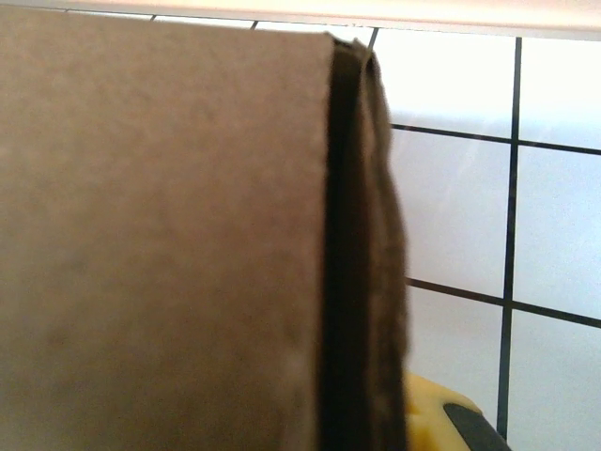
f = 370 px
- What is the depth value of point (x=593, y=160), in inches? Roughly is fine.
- Roughly 8 in
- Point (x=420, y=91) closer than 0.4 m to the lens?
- Yes
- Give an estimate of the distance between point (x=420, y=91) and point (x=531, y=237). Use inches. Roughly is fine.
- Roughly 5 in
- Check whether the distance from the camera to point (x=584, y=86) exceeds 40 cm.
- No
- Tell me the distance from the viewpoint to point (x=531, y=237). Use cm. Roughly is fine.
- Roughly 18 cm
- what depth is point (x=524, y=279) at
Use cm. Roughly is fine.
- Roughly 18 cm
